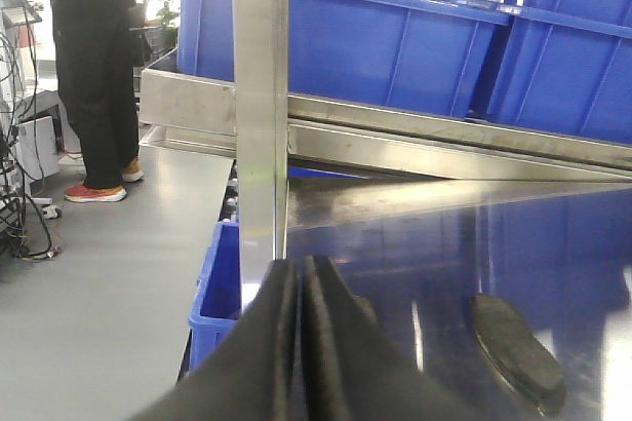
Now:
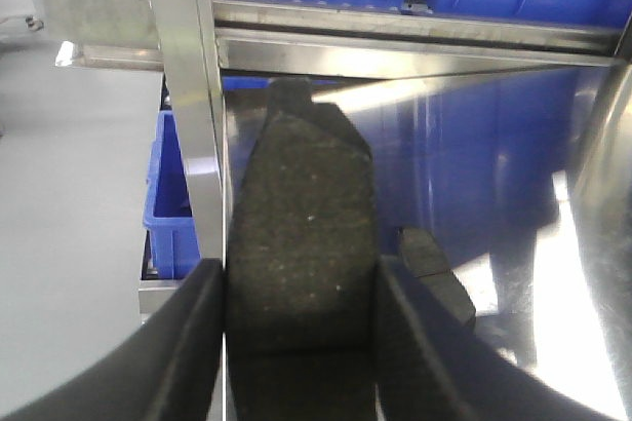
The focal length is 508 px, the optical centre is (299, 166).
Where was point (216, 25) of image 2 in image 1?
[289, 115]
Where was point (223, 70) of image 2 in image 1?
[290, 157]
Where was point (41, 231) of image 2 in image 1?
[78, 347]
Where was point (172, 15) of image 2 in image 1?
[252, 100]
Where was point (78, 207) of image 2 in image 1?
[119, 327]
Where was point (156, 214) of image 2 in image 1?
[202, 313]
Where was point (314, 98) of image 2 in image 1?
[377, 188]
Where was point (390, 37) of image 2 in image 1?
[452, 142]
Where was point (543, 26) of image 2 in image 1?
[608, 143]
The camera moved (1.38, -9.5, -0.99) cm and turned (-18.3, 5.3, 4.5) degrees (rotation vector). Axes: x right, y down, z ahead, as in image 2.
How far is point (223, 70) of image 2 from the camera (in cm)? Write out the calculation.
Match in image 1: (290, 157)
Lens distortion: small
Without the rotation = (290, 157) rotated by (18.3, -5.3, -4.5) degrees = (233, -10)
Disparity in y = -10 − 70 = -80 px
Pixels from centre = -10 − 166 = -176 px
Depth = (focal length × move down − pixels from centre × move ahead) / disparity = (508 × (-9.5) − (-176) × (-0.99)) / (-80) = (-4826 − 174.24) / (-80) = -5000.24 / (-80) = 62.5 cm
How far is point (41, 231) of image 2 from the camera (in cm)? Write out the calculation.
Match in image 1: (78, 347)
Lens distortion: small
Without the rotation = (78, 347) rotated by (18.3, -5.3, -4.5) degrees = (45, 199)
Disparity in y = 199 − 231 = -32 px
Pixels from centre = 199 − 166 = 33 px
Depth = (focal length × move down − pixels from centre × move ahead) / disparity = (508 × (-9.5) − 33 × (-0.99)) / (-32) = (-4826 − (-32.67)) / (-32) = -4793.33 / (-32) = 149.8 cm
